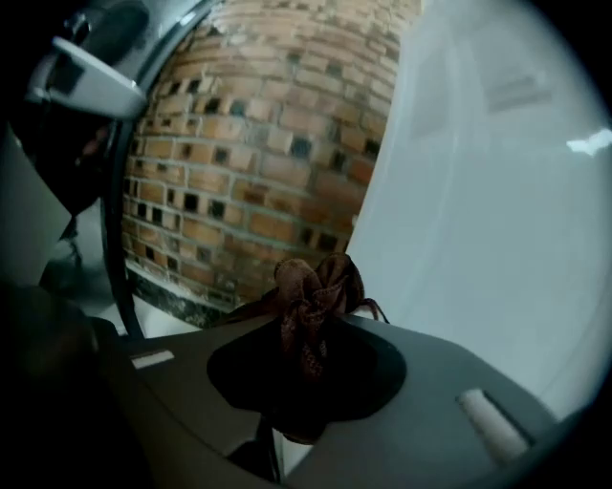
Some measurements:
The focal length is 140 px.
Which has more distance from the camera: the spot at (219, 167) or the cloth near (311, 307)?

The spot at (219, 167) is further away.

